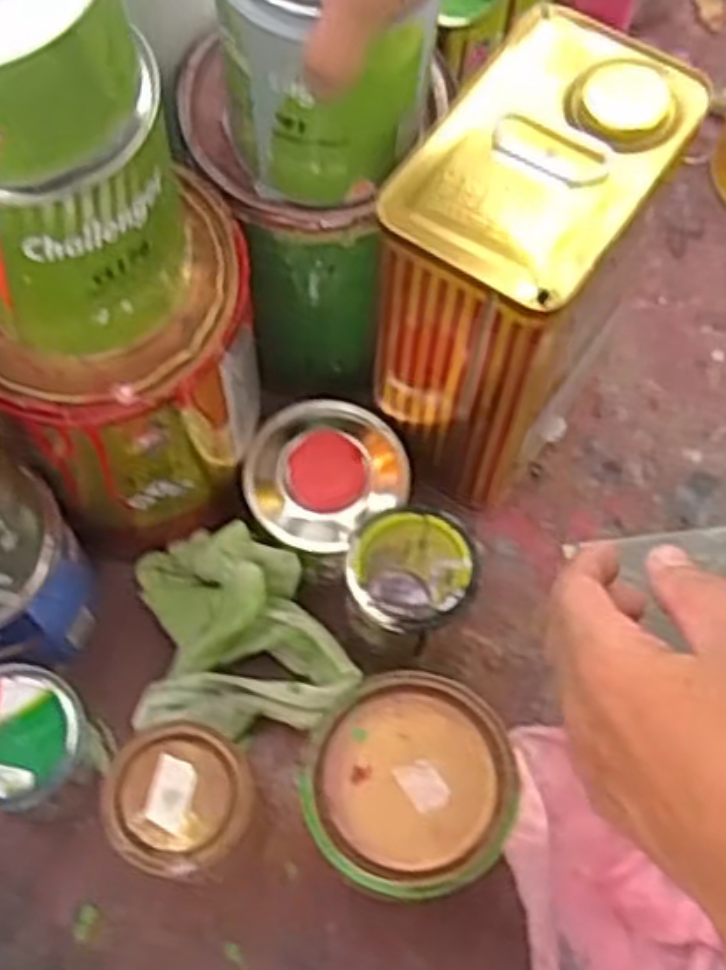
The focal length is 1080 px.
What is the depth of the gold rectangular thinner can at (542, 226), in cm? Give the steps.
Opposite edges: (631, 36), (417, 468)
Actual span ≈ 28.3 cm
Span in pixels = sqrt((631 - 417)^2 + (468 - 36)^2) = 482 px
Distance from the camera = focal length * actual span / span in pixels = 1080 * 28.3 / 482 = 63.4 cm
